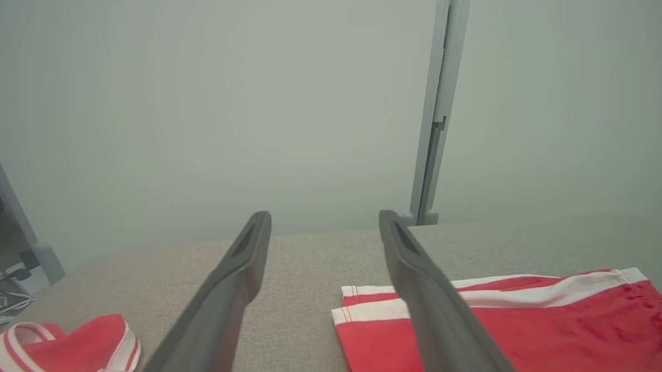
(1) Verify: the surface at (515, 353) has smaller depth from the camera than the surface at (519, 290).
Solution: Yes.
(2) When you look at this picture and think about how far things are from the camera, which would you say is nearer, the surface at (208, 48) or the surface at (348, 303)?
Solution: The closer one is the surface at (348, 303).
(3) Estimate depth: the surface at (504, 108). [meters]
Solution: About 0.691 m from the camera.
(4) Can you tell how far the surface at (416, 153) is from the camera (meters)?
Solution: Estimated at 0.708 m.
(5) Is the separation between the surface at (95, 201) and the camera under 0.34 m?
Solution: No.
